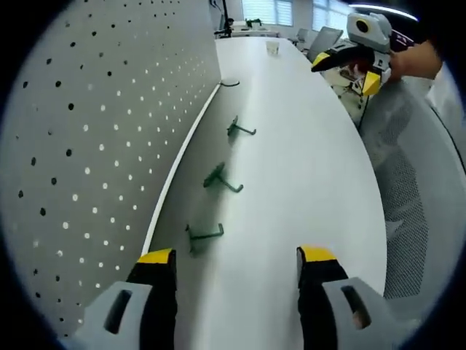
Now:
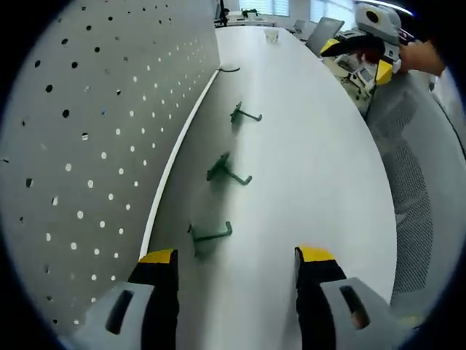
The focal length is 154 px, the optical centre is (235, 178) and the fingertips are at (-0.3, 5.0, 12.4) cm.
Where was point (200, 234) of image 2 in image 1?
[196, 233]
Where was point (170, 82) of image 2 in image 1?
[172, 98]
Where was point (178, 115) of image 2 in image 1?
[180, 130]
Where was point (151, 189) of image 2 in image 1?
[154, 195]
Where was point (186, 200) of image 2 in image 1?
[185, 205]
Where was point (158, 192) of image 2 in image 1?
[159, 201]
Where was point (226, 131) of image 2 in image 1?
[223, 143]
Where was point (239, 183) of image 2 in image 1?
[232, 191]
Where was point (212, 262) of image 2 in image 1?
[205, 257]
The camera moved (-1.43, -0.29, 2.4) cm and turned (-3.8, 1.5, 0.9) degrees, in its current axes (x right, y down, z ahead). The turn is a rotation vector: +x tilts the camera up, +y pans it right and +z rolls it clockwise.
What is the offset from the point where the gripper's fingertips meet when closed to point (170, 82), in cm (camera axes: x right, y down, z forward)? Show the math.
In image 1: (172, 98)
Lens distortion: too large to triangulate
Depth ≈ 16.4 cm
Right of the camera ≈ -8.7 cm
Down from the camera ≈ -12.8 cm
From the fingertips = (right, down, depth) - fingertips = (-8.7, -12.8, 16.4) - (-0.3, 5.0, 12.4) = (-8.4, -17.8, 4.0) cm
If I closed now, would that point be between the fingertips? no
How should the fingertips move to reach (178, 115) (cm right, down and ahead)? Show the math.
In image 1: (180, 130)
Lens distortion: too large to triangulate
Depth ≈ 20.7 cm
Right of the camera ≈ -8.5 cm
Down from the camera ≈ -9.3 cm
From the fingertips = (right, down, depth) - fingertips = (-8.5, -9.3, 20.7) - (-0.3, 5.0, 12.4) = (-8.2, -14.3, 8.3) cm
If I closed now, would that point be between the fingertips? no
